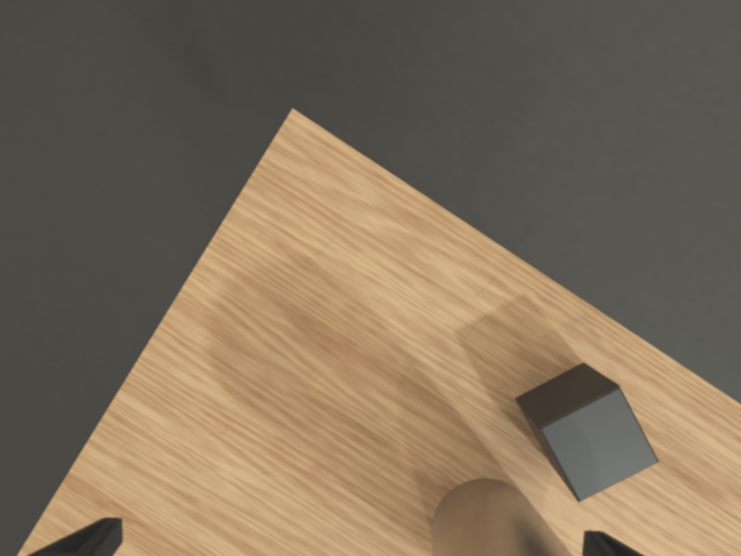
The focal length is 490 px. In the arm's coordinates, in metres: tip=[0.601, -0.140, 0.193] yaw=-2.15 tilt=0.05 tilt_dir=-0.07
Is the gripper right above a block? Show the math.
Block: at (587, 430)
Going straight down, the gripper lands at: (367, 367)
Error right in the picture ≈ 0.097 m
Error up in the picture ≈ -0.013 m
Picture right, in the arm's axes = (cos(yaw), sin(yaw)) = (cos(-2.15), sin(-2.15)) = (-0.547, -0.837)
Picture up, in the arm's axes = (-sin(yaw), cos(yaw)) = (0.837, -0.547)
Move = error right × picture right + error up × picture up = 0.097 × (-0.547, -0.837) + (-0.013) × (0.837, -0.547) = (-0.064, -0.074) m
Target = tip + move = (0.601, -0.140) + (-0.064, -0.074) = (0.537, -0.214) m
Distance to move = √((-0.064)² + (-0.074)²) = 0.098 m
Lined up (within 0.02 m)? 0.098 ≥ 0.02, so no
